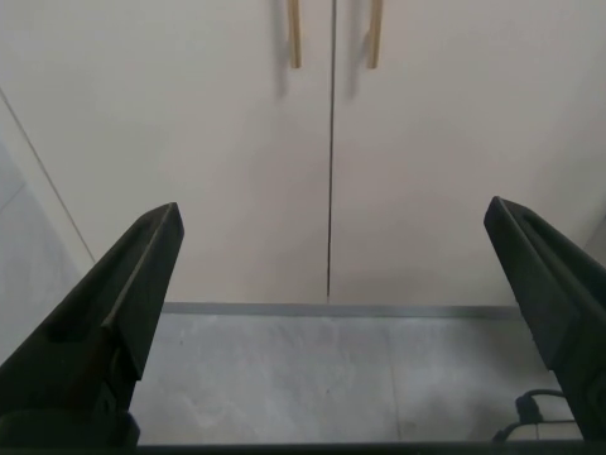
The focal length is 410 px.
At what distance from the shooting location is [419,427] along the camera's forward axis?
26.64 inches

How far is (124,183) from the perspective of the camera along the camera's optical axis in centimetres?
54.9

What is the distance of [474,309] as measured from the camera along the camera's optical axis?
2.637 feet

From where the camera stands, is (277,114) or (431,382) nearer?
(277,114)

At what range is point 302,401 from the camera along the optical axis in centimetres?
71.1

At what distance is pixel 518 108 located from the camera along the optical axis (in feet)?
1.523

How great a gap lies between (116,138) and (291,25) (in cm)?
25.7

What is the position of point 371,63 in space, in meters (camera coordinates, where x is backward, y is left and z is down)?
(-0.419, -0.070, -0.166)

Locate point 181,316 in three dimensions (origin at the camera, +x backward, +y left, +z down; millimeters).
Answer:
(-832, 247, 180)

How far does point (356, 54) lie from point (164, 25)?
19.5 centimetres

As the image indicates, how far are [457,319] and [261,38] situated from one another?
0.656 m

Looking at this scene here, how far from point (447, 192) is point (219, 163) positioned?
0.303 m

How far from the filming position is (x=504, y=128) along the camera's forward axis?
48.3 cm

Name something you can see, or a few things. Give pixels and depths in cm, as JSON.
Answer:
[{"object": "cabinet doors", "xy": [332, 127], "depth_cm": 48.7}]

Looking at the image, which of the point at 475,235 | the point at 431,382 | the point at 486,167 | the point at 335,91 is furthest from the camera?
the point at 431,382

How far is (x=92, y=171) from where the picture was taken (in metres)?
0.535

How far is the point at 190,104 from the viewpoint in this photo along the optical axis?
468mm

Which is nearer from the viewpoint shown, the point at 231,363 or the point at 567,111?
the point at 567,111
